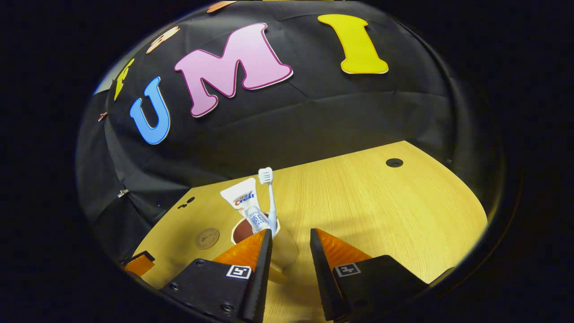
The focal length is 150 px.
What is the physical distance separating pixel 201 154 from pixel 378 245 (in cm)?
62.6

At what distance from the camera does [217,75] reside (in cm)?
31.7

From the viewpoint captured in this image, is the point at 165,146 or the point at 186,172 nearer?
the point at 165,146

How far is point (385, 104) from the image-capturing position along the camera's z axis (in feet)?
1.084

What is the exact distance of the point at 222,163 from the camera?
533mm

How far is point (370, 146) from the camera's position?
16.98 inches

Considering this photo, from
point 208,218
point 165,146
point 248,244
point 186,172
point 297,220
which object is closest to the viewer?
point 248,244

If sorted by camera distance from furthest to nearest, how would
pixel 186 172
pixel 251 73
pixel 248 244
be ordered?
pixel 186 172
pixel 251 73
pixel 248 244

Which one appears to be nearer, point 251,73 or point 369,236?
point 369,236

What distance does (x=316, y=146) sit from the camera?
45.6 centimetres

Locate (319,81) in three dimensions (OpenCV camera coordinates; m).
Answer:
(0.090, -0.262, 0.326)

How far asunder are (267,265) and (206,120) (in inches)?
19.29

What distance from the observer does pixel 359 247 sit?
6.54 inches

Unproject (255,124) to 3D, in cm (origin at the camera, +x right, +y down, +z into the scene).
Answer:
(-9.6, -14.4, 42.3)

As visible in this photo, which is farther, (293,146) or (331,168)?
(293,146)

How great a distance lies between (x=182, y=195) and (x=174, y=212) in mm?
209

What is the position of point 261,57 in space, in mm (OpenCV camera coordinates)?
(-71, -342, 289)

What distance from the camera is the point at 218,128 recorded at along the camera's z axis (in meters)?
0.432

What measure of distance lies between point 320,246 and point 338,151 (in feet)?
1.342

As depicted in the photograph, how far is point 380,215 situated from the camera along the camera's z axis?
7.95 inches

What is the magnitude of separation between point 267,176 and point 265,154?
341 millimetres

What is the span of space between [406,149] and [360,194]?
0.882 ft

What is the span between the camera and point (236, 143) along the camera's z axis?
47.0 cm
